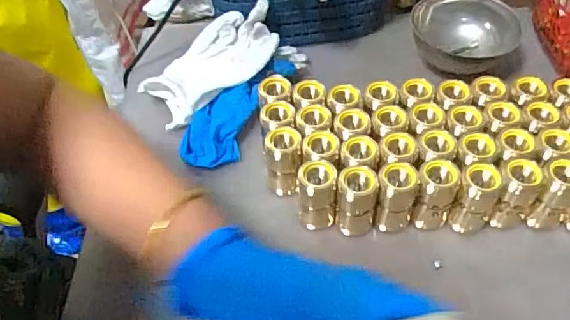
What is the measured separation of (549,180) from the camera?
0.37 meters

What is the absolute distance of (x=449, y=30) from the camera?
537 millimetres

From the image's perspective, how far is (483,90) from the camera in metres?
0.45

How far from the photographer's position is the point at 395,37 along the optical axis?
556 millimetres

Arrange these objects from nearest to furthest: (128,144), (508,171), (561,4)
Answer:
(128,144) < (508,171) < (561,4)

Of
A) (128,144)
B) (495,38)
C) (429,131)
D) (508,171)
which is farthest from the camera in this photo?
(495,38)

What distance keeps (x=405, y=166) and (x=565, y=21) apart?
0.26 meters

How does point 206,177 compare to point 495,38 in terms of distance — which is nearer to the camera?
point 206,177

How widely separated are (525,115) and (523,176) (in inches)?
2.66

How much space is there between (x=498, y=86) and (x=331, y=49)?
199 mm

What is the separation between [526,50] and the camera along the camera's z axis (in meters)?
0.52

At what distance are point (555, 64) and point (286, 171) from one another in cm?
32.1

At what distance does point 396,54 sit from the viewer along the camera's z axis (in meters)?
0.57

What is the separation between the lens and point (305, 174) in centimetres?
39.1

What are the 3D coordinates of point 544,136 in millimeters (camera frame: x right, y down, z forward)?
(215, -20, 404)

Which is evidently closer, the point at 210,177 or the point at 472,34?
the point at 210,177

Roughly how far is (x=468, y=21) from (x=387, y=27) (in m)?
0.09

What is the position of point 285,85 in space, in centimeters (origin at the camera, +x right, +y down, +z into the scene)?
(0.0, -7.0, 46.0)

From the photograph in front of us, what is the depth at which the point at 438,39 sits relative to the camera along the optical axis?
551 millimetres

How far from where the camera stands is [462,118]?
0.44m

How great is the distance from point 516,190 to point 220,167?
9.94 inches

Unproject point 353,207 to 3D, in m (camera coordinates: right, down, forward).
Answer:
(0.057, 0.040, 0.406)

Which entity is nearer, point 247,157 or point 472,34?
point 247,157
